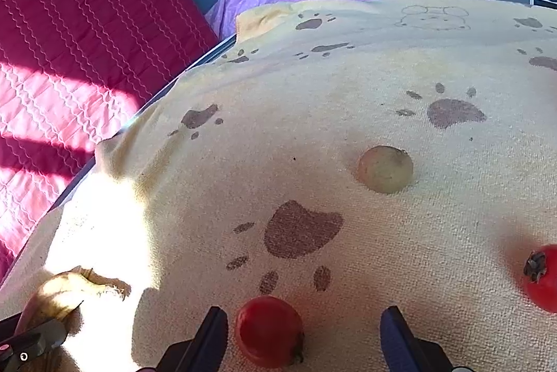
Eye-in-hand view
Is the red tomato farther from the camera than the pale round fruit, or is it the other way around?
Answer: the pale round fruit
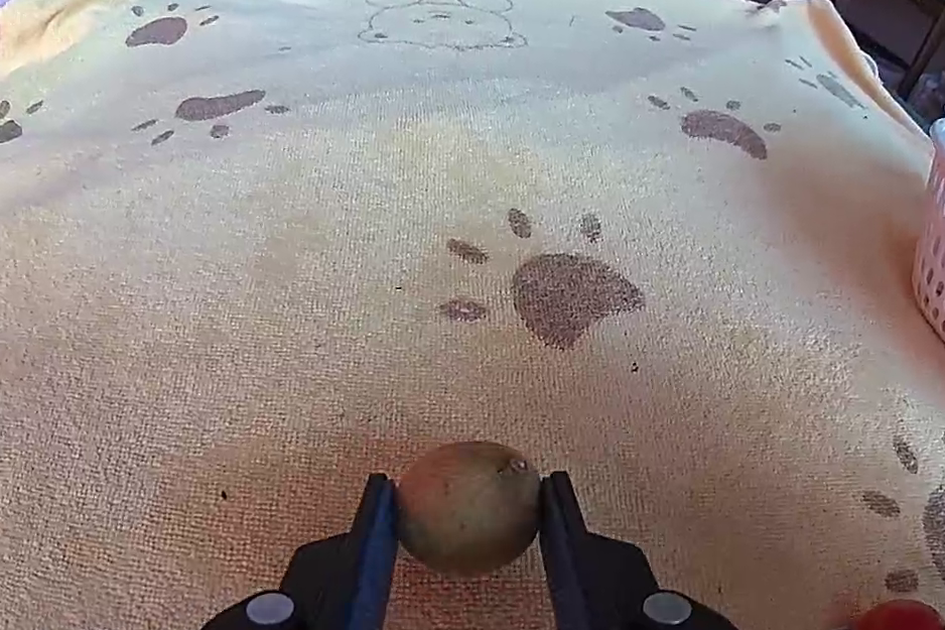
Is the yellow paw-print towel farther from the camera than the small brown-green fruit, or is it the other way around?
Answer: the yellow paw-print towel
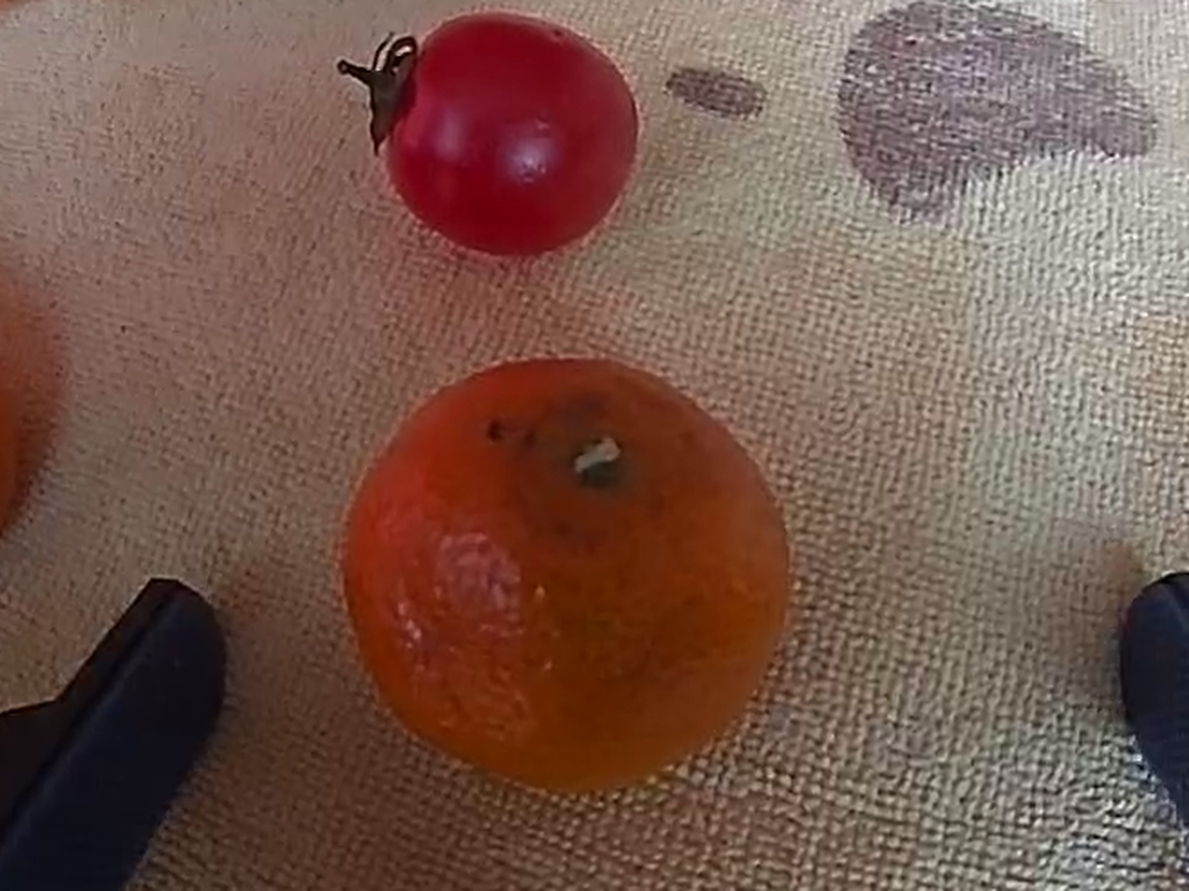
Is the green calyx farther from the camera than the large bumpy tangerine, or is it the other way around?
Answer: the green calyx
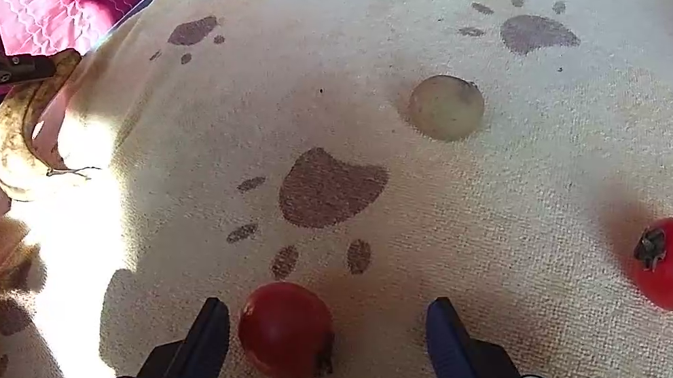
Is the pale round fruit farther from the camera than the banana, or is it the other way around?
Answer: the banana
